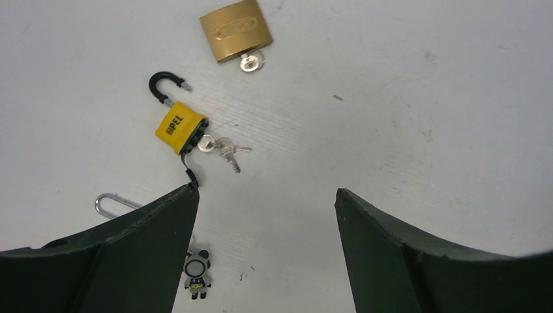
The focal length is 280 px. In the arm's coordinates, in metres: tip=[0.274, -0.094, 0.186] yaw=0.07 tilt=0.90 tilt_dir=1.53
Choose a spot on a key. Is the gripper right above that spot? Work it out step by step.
Key: pixel (227, 148)
Spot straight below the gripper: (249, 174)
Offset right in the picture ≈ -0.026 m
Offset up in the picture ≈ 0.030 m
Picture right, in the arm's axes = (cos(yaw), sin(yaw)) = (cos(0.07), sin(0.07)) = (0.998, 0.070)
Picture up, in the arm's axes = (-sin(yaw), cos(yaw)) = (-0.070, 0.998)
Move = offset right × picture right + offset up × picture up = -0.026 × (0.998, 0.070) + 0.030 × (-0.070, 0.998) = (-0.028, 0.028) m
New position = tip + move = (0.274, -0.094) + (-0.028, 0.028) = (0.246, -0.066) m
Distance to move = √((-0.028)² + 0.028²) = 0.040 m
Lined up (within 0.02 m)? 0.040 ≥ 0.02, so no
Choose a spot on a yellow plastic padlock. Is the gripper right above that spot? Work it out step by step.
Yellow plastic padlock: pixel (181, 130)
Spot straight below the gripper: (249, 174)
Offset right in the picture ≈ -0.072 m
Offset up in the picture ≈ 0.047 m
Picture right, in the arm's axes = (cos(yaw), sin(yaw)) = (cos(0.07), sin(0.07)) = (0.998, 0.070)
Picture up, in the arm's axes = (-sin(yaw), cos(yaw)) = (-0.070, 0.998)
Move = offset right × picture right + offset up × picture up = -0.072 × (0.998, 0.070) + 0.047 × (-0.070, 0.998) = (-0.075, 0.042) m
New position = tip + move = (0.274, -0.094) + (-0.075, 0.042) = (0.199, -0.052) m
Distance to move = √((-0.075)² + 0.042²) = 0.086 m
Lined up (within 0.02 m)? 0.086 ≥ 0.02, so no
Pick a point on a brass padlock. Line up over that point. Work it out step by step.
Brass padlock: pixel (235, 25)
Spot straight below the gripper: (249, 174)
Offset right in the picture ≈ -0.019 m
Offset up in the picture ≈ 0.162 m
Picture right, in the arm's axes = (cos(yaw), sin(yaw)) = (cos(0.07), sin(0.07)) = (0.998, 0.070)
Picture up, in the arm's axes = (-sin(yaw), cos(yaw)) = (-0.070, 0.998)
Move = offset right × picture right + offset up × picture up = -0.019 × (0.998, 0.070) + 0.162 × (-0.070, 0.998) = (-0.030, 0.160) m
New position = tip + move = (0.274, -0.094) + (-0.030, 0.160) = (0.244, 0.066) m
Distance to move = √((-0.030)² + 0.160²) = 0.163 m
Already lined up (within 0.02 m)? 0.163 ≥ 0.02, so no
